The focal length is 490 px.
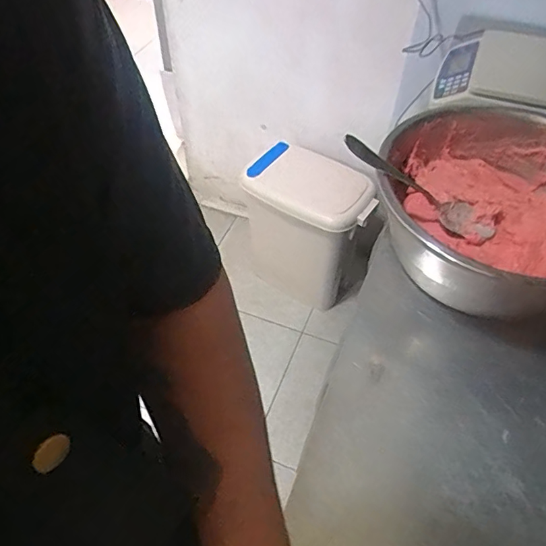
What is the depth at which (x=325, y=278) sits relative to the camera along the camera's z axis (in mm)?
1381

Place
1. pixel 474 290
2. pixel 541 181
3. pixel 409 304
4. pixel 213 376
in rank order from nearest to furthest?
pixel 213 376, pixel 474 290, pixel 409 304, pixel 541 181

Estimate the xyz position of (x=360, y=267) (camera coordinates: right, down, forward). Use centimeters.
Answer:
(25.6, -1.7, 142.8)

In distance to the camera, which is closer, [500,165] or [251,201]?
[500,165]

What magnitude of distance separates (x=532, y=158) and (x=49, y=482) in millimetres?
660

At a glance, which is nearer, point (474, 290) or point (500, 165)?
point (474, 290)

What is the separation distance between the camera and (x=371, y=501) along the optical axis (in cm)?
42.9

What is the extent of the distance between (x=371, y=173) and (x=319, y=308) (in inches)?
18.38

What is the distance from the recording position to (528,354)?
537 mm

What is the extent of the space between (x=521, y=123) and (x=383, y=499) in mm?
504

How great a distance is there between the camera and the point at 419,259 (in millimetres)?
519

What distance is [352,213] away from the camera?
124.8cm

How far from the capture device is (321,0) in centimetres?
117.0

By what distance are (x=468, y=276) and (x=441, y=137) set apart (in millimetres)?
244

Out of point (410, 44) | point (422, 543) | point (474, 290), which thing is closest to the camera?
point (422, 543)

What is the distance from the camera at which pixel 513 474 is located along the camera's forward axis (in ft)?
1.48

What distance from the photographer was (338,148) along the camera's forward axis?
4.315ft

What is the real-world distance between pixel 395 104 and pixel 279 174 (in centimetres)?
34.8

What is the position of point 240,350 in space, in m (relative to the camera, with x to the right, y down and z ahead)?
(-0.025, 0.059, 0.369)

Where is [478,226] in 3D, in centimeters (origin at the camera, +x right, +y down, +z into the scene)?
(23.8, -5.3, 56.3)

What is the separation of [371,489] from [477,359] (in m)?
0.19

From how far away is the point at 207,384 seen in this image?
0.35m

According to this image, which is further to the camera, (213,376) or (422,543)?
(422,543)
